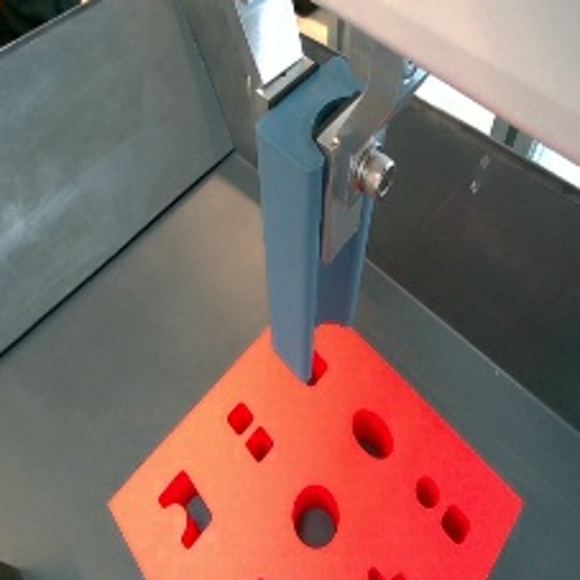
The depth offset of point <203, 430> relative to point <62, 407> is -6.9 cm.
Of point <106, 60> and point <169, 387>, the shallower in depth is point <169, 387>.
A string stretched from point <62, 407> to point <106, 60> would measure 31.9 cm.
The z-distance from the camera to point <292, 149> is 11.8 cm.
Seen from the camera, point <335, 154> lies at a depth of 11.5 cm.
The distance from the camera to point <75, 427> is 39.5 cm.
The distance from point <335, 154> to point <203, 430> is 26.6 cm.
